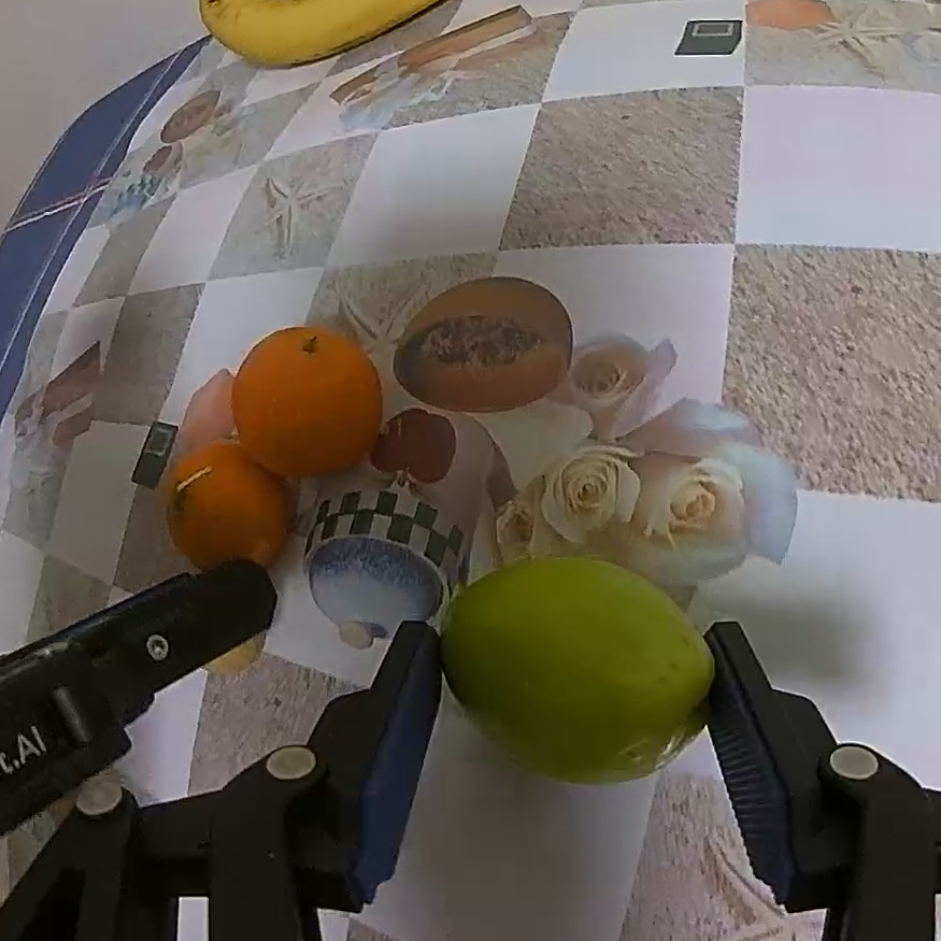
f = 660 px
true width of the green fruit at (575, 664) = 42 millimeters
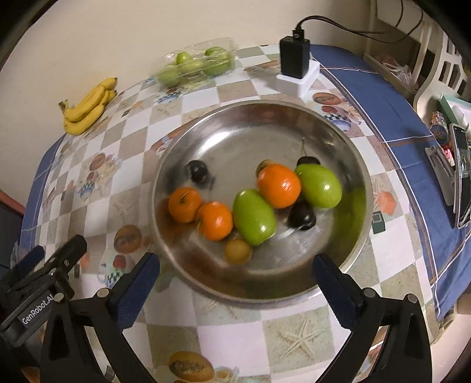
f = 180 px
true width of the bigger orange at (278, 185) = 40 millimeters
